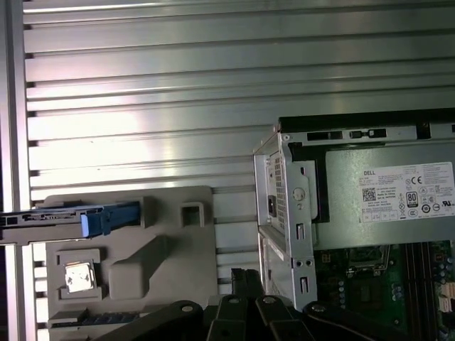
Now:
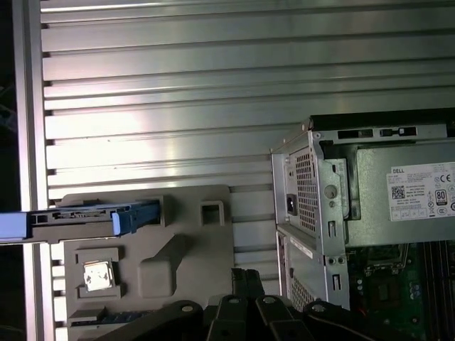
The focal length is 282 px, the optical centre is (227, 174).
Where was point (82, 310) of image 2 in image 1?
[63, 312]
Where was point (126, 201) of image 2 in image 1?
[106, 202]
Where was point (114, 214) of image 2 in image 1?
[83, 216]
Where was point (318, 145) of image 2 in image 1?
[287, 147]
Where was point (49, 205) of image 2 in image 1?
[31, 206]
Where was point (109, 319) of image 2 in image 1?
[90, 320]
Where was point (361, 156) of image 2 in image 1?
[331, 158]
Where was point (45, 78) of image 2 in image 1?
[27, 79]
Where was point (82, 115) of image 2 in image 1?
[64, 116]
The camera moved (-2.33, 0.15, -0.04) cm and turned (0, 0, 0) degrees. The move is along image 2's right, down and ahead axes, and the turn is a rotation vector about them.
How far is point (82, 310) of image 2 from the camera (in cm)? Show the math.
In image 1: (63, 312)
Lens distortion: small
Corrected for the turn = (63, 312) rotated by (0, 0, 0) degrees = (63, 312)
Disparity in x = 63 − 82 = -19 px
Pixels from centre = 63 − 227 = -164 px
Depth = (focal length × move right − pixels from centre × move ahead) ÷ disparity = (282 × (-2.33) − (-164) × (-0.04)) ÷ (-19) = (-657.06 − 6.56) ÷ (-19) = -663.62 ÷ (-19) = 34.9 cm
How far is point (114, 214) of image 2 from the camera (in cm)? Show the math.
In image 1: (83, 216)
Lens distortion: small
Corrected for the turn = (83, 216) rotated by (0, 0, 0) degrees = (83, 216)
Disparity in x = 83 − 114 = -31 px
Pixels from centre = 83 − 227 = -144 px
Depth = (focal length × move right − pixels from centre × move ahead) ÷ disparity = (282 × (-2.33) − (-144) × (-0.04)) ÷ (-31) = (-657.06 − 5.76) ÷ (-31) = -662.82 ÷ (-31) = 21.4 cm
